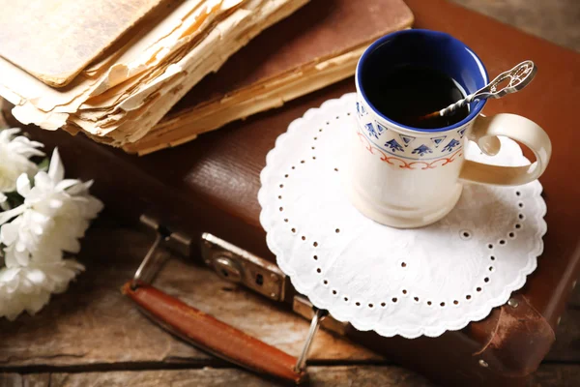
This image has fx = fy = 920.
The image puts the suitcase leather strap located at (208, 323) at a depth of 24.8 inches.
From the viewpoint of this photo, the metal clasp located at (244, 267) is 25.0 inches away.
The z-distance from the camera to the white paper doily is 22.4 inches.
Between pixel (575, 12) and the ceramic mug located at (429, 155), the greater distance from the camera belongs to pixel (575, 12).
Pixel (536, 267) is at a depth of 22.3 inches.
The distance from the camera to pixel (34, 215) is 23.6 inches.
